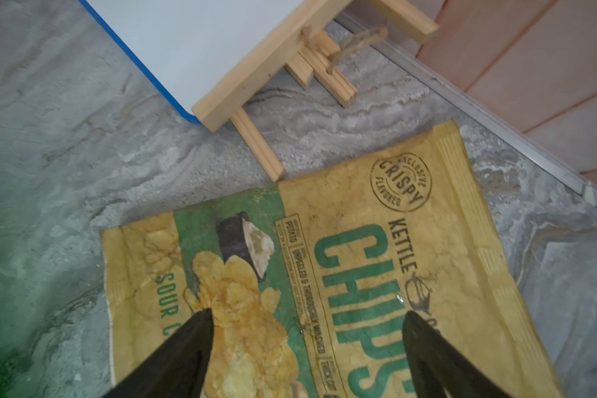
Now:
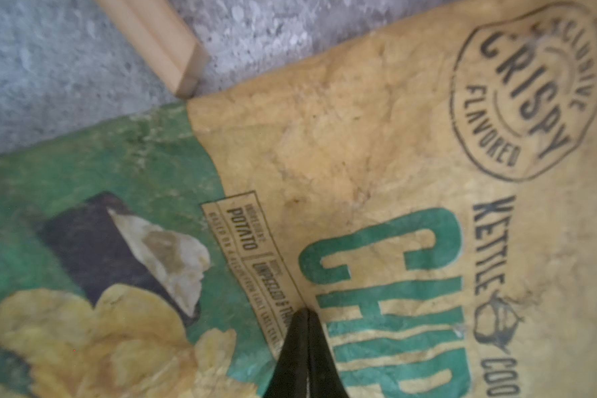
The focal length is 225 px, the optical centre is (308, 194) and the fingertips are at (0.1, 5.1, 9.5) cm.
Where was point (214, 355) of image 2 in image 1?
[269, 301]
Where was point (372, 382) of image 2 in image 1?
[356, 339]
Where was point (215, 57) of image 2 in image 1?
[288, 172]
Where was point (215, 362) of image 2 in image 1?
[269, 305]
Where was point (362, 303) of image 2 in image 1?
[347, 282]
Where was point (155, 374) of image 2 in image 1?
[242, 302]
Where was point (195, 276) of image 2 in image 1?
[266, 257]
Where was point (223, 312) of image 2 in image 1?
[276, 279]
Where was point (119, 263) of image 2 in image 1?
[238, 244]
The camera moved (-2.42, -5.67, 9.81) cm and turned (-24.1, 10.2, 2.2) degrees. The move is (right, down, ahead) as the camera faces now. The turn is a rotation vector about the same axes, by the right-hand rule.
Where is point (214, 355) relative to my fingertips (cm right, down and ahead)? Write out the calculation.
In image 1: (269, 301)
Lens distortion: small
With the camera's turn undone = (269, 301) rotated by (24.1, -10.2, -2.2) degrees = (234, 203)
Disparity in y = 203 - 355 = -152 px
Pixels from centre = 203 - 194 = 9 px
Depth = (focal length · move down - pixels from centre · move ahead) / disparity = (225 · (-5.67) - 9 · 9.81) / (-152) = (-1275.75 - 88.29) / (-152) = -1364.04 / (-152) = 9.0 cm
Right of the camera ≈ -3.8 cm
Down from the camera ≈ 6.0 cm
From the fingertips = (right, down, depth) - fingertips = (-3.8, 6.0, 9.0) - (0.1, 5.1, 9.5) = (-3.9, 0.9, -0.5) cm
Between the fingers? maybe
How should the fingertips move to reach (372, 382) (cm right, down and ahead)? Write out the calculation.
In image 1: (356, 339)
Lens distortion: small
With the camera's turn undone = (356, 339) rotated by (24.1, -10.2, -2.2) degrees = (314, 226)
Disparity in y = 226 - 382 = -156 px
Pixels from centre = 226 - 194 = 32 px
Depth = (focal length · move down - pixels from centre · move ahead) / disparity = (225 · (-5.67) - 32 · 9.81) / (-156) = (-1275.75 - 313.92) / (-156) = -1589.67 / (-156) = 10.2 cm
Right of the camera ≈ 2.9 cm
Down from the camera ≈ 7.9 cm
From the fingertips = (right, down, depth) - fingertips = (2.9, 7.9, 10.2) - (0.1, 5.1, 9.5) = (2.8, 2.8, 0.7) cm
Between the fingers? no
